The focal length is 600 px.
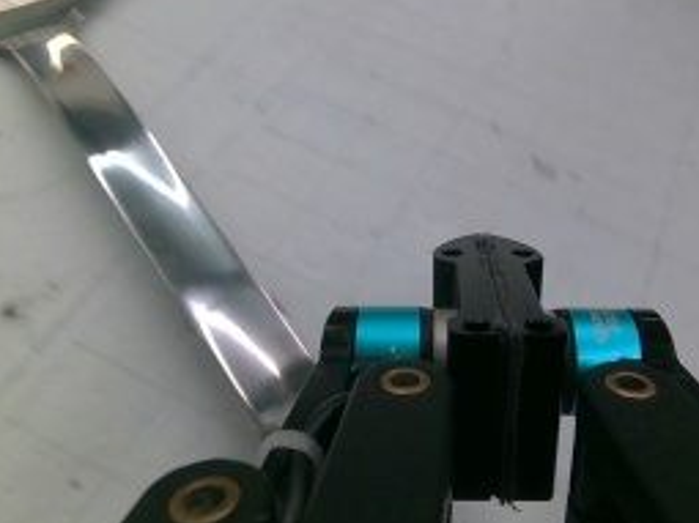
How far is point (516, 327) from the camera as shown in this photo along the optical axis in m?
0.074

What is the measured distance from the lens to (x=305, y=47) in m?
0.204

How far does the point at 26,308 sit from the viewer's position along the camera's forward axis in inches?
5.64

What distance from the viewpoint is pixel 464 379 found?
7.5 cm

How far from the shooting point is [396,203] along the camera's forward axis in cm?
16.8

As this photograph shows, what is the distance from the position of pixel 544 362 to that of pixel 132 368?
96mm

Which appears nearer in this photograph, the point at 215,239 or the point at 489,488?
the point at 489,488

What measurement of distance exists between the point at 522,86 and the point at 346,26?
66 mm

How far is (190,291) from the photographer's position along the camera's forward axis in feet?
0.473

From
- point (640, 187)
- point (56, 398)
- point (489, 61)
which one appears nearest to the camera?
point (56, 398)

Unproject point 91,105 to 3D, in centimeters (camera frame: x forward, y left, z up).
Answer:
(17.7, 7.2, 4.4)

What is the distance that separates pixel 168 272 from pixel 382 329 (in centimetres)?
8.2

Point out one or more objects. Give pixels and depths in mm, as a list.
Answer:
- shiny handle (174, 245): 152 mm

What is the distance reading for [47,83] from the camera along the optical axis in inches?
7.13

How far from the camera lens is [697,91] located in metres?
0.210

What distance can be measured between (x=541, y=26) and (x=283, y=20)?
0.099 metres

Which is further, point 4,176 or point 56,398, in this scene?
point 4,176

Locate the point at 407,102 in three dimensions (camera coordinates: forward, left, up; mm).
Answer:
(193, -19, 52)
